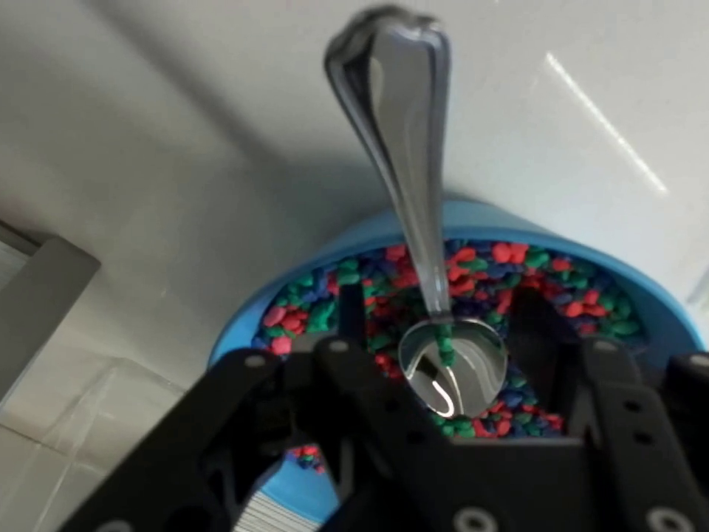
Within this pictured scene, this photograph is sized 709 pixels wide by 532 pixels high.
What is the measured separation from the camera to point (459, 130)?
197 mm

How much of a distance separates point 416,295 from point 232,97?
0.098 m

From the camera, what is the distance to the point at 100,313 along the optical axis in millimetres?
263

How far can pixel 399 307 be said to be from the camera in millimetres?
208

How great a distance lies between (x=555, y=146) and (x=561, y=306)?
0.058m

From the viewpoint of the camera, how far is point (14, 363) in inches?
7.50

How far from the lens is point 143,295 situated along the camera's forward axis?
0.255 meters

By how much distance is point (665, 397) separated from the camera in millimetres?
118

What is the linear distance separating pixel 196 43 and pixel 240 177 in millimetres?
51

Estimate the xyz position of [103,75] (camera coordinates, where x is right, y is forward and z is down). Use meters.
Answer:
(-0.089, 0.190, -0.067)

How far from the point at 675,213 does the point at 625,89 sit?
0.058 metres

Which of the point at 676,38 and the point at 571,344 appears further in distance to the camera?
the point at 676,38

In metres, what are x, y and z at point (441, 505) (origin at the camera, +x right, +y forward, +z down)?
(0.011, 0.072, 0.031)

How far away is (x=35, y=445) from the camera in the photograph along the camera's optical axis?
332mm

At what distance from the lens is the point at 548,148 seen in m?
0.200

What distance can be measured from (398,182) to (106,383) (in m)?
0.243

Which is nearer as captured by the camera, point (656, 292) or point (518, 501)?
point (518, 501)

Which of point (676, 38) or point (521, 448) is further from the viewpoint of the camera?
point (676, 38)

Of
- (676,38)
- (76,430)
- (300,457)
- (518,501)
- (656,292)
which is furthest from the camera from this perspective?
(76,430)

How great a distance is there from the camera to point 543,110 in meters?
0.191

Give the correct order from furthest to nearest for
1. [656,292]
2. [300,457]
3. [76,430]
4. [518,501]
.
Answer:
1. [76,430]
2. [300,457]
3. [656,292]
4. [518,501]

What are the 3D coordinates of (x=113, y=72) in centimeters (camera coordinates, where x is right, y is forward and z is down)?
(-8.5, 18.9, -6.8)

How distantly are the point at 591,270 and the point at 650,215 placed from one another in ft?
0.197
